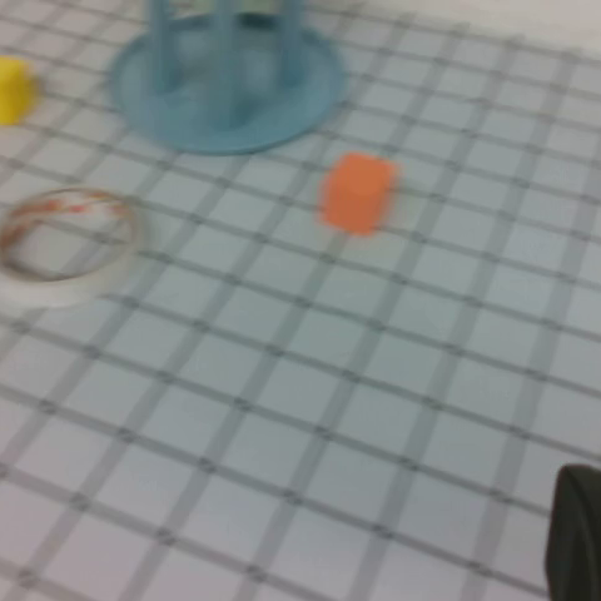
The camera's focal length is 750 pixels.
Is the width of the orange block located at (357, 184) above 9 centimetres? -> No.
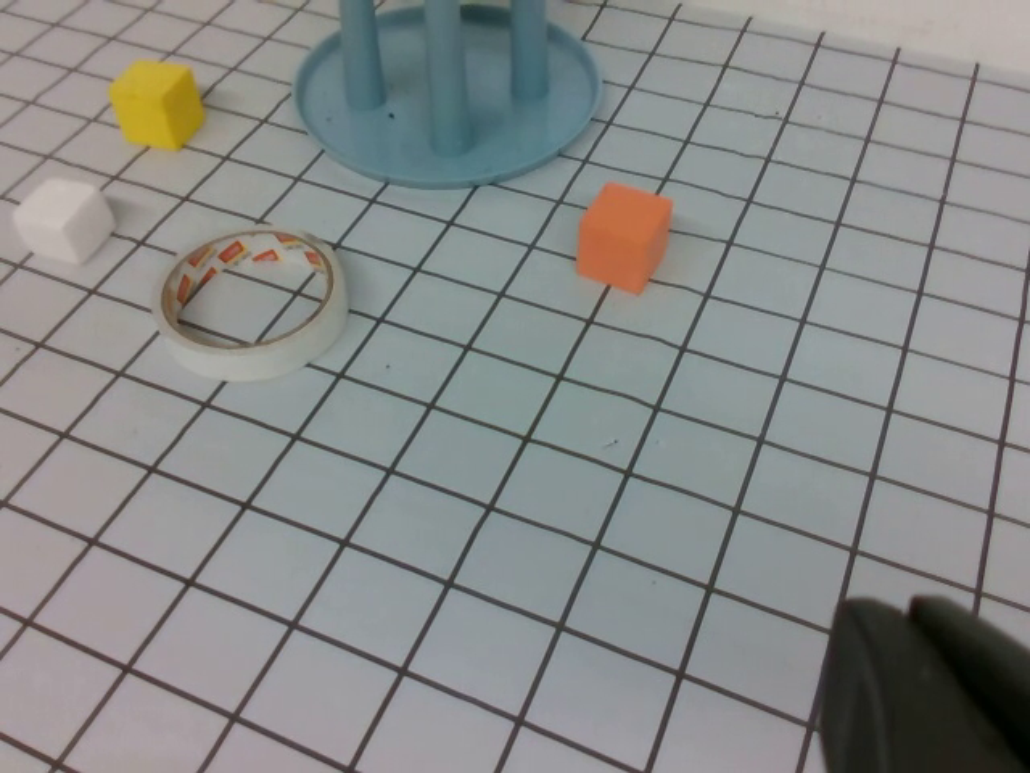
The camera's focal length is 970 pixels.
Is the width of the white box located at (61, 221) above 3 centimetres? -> Yes.
